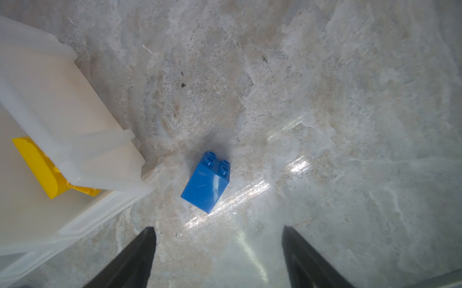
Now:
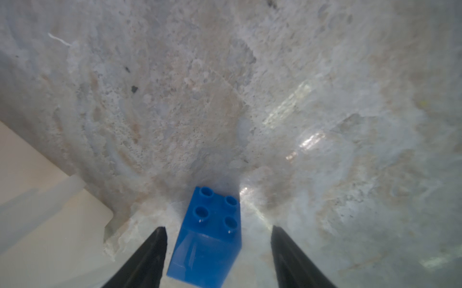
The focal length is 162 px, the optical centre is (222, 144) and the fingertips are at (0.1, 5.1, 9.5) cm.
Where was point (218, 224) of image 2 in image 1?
[218, 168]
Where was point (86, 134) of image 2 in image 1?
[145, 105]
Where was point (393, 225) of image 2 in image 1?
[319, 197]
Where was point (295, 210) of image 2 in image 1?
[263, 178]
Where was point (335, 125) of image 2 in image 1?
[290, 128]
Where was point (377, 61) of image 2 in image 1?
[312, 98]
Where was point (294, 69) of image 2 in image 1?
[271, 93]
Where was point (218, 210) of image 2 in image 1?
[218, 164]
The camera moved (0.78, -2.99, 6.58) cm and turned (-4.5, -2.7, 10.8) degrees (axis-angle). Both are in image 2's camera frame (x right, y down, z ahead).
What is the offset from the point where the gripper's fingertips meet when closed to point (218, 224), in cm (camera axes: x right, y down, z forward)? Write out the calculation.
Match in image 1: (218, 168)
Lens distortion: small
With the camera's turn undone = (218, 168) rotated by (4.5, 2.7, -10.8) degrees = (229, 155)
Shift in y = 155 - 224 = -69 px
Pixels from centre = 155 - 144 = 11 px
Depth = (focal length × move down - pixels from centre × move ahead) / shift = (162 × (-2.99) - 11 × 6.58) / (-69) = (-484.38 - 72.38) / (-69) = -556.76 / (-69) = 8.1 cm
Right of the camera ≈ -0.2 cm
Down from the camera ≈ 3.7 cm
Offset = (right, down, depth) - fingertips = (-0.2, 3.7, 8.1) - (0.1, 5.1, 9.5) = (-0.3, -1.4, -1.4) cm
Would closing now pinch that exact spot? no
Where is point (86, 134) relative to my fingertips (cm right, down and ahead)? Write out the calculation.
Match in image 1: (145, 105)
Lens distortion: small
With the camera's turn undone = (145, 105) rotated by (4.5, 2.7, -10.8) degrees = (146, 107)
Shift in x = 146 - 86 = 60 px
Pixels from centre = 146 - 222 = -76 px
Depth = (focal length × move right - pixels from centre × move ahead) / shift = (162 × 0.78 - (-76) × 6.58) / 60 = (126.36 - (-500.08)) / 60 = 626.44 / 60 = 10.4 cm
Right of the camera = (x - centre x) × depth / focal length = (86 - 222) × 10.4 / 162 = -8.7 cm
Down from the camera = (y - centre y) × depth / focal length = (134 - 144) × 10.4 / 162 = -0.6 cm
Offset = (right, down, depth) - fingertips = (-8.7, -0.6, 10.4) - (0.1, 5.1, 9.5) = (-8.8, -5.7, 0.9) cm
Would closing now pinch that exact spot? no
